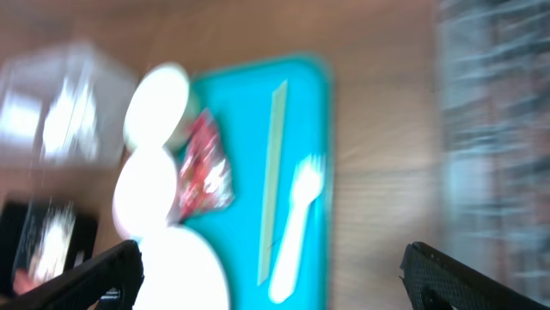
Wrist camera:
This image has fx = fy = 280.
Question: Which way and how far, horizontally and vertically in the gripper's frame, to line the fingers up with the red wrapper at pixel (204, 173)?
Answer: left 0.090 m and down 0.104 m

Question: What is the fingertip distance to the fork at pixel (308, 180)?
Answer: about 0.228 m

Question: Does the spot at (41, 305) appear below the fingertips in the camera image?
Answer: yes

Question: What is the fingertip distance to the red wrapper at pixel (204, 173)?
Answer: about 0.285 m

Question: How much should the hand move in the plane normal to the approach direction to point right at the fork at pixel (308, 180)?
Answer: right 0.039 m and down 0.089 m

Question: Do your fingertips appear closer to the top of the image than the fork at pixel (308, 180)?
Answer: no

